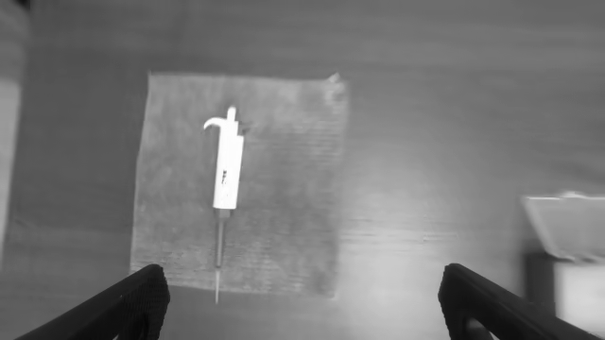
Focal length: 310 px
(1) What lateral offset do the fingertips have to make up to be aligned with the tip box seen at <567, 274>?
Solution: 31.5 cm right
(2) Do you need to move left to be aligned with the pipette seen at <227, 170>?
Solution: yes
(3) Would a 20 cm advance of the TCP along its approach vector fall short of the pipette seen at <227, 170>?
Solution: yes
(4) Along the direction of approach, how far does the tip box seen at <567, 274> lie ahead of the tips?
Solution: 22.3 cm
